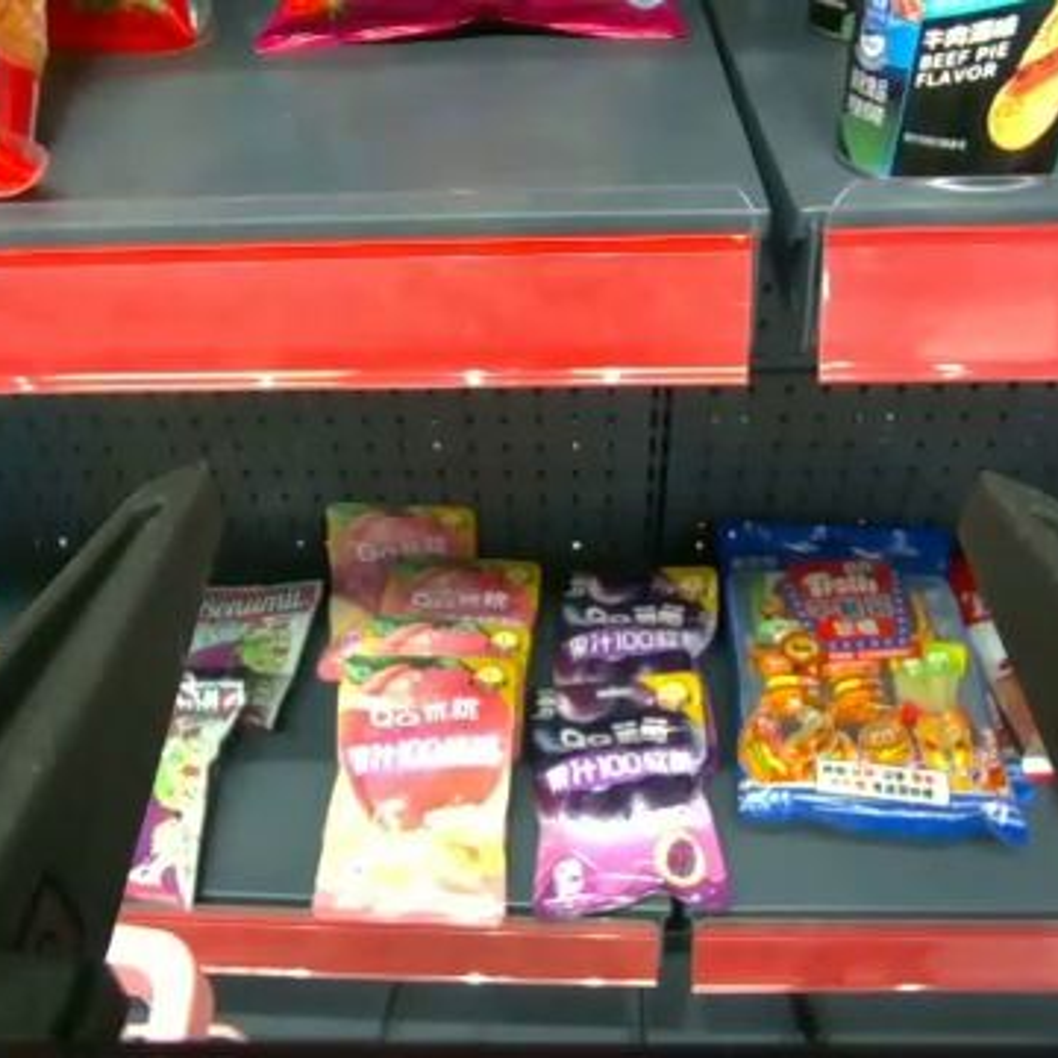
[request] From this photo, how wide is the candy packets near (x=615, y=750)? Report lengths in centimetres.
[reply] 9.8 centimetres
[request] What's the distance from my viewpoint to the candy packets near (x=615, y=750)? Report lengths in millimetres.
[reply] 596 millimetres
